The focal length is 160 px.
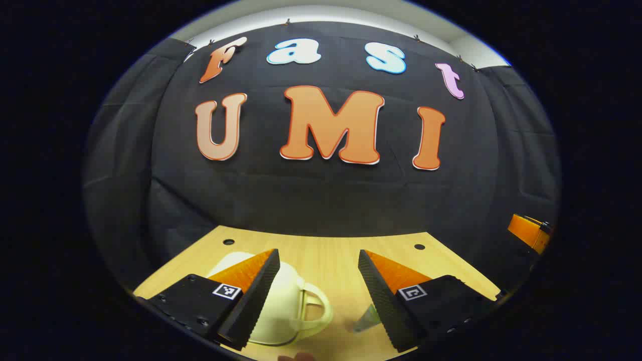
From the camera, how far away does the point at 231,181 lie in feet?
2.206

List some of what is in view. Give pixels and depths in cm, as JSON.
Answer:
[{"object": "wooden table", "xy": [326, 255], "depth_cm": 66.7}, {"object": "black cloth wall", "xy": [321, 195], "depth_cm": 69.5}]

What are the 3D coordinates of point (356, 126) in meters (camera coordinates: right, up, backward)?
(0.152, 0.274, -0.623)

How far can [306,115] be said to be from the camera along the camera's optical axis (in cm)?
61.6

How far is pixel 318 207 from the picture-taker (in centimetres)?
70.3

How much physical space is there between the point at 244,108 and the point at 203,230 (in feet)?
2.519

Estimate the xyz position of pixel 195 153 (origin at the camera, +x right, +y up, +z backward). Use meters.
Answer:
(-0.660, 0.179, -0.647)

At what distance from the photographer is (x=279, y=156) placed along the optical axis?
0.666 meters

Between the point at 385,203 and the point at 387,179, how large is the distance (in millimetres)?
130

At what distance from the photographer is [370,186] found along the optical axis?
69.2 centimetres

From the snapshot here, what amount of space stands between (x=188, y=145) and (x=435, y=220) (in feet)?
4.838

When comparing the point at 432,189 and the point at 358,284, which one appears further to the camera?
the point at 432,189

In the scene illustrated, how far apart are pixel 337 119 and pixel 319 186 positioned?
33.5 cm

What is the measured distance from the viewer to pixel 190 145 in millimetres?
639

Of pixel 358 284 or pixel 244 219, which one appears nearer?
pixel 358 284

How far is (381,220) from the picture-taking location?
72.4 cm

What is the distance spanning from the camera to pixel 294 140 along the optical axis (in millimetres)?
639
